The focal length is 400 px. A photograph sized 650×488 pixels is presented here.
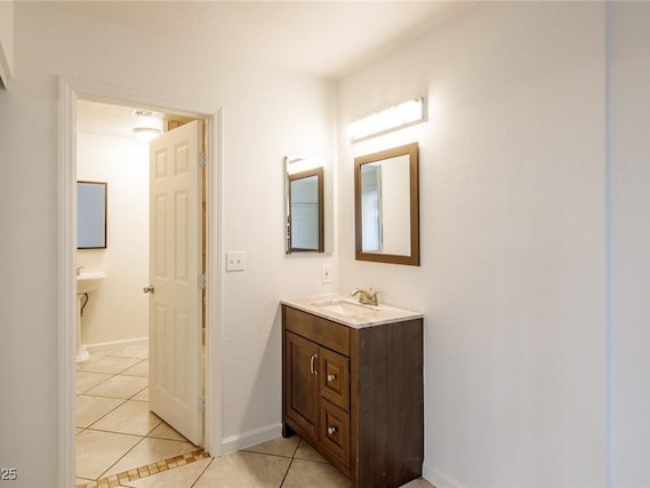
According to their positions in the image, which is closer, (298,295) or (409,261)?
(409,261)

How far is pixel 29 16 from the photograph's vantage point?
6.13ft

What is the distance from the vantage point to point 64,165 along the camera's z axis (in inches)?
76.1

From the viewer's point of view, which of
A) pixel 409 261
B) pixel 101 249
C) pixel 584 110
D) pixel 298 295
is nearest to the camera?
pixel 584 110

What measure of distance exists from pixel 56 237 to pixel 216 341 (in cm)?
100

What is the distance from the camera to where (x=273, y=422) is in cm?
262

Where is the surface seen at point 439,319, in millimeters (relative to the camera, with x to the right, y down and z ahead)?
(596, 394, 2123)

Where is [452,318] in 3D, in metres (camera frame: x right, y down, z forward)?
(0.64, 0.37, 2.05)

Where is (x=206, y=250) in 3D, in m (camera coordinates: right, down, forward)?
(-0.72, 0.04, 2.42)

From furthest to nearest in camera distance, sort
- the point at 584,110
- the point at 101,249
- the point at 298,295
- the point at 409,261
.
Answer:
1. the point at 101,249
2. the point at 298,295
3. the point at 409,261
4. the point at 584,110

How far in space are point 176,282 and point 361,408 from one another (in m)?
1.42

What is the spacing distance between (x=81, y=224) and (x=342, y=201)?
3078mm

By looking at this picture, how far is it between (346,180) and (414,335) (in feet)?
3.82

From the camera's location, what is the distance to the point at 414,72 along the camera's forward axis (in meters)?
2.26

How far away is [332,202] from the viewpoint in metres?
2.86

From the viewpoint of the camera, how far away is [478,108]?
1.92 meters

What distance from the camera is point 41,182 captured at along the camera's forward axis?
1.90 metres

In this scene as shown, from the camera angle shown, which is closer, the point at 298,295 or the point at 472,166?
the point at 472,166

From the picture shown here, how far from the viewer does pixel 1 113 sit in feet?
5.93

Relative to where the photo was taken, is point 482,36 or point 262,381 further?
point 262,381

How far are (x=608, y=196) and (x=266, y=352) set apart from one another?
1.99m

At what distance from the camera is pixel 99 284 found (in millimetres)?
4268

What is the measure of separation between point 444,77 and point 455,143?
362 mm
